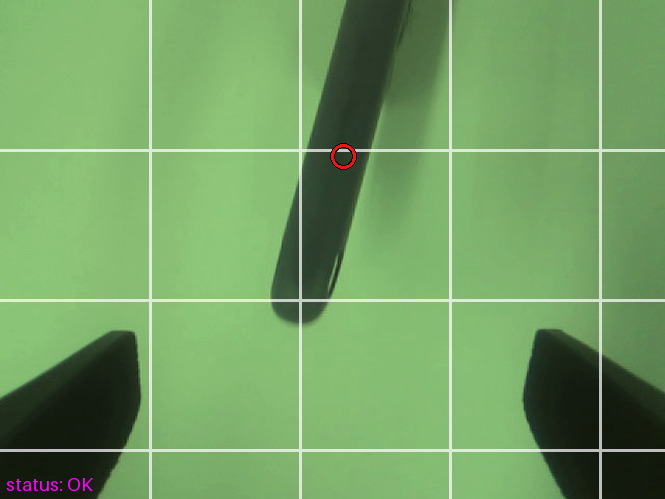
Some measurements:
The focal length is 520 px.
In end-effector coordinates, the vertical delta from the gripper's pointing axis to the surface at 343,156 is 2.2 cm up.
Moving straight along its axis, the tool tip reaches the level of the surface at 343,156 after 12.2 cm.
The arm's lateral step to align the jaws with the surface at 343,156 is 0.7 cm right.
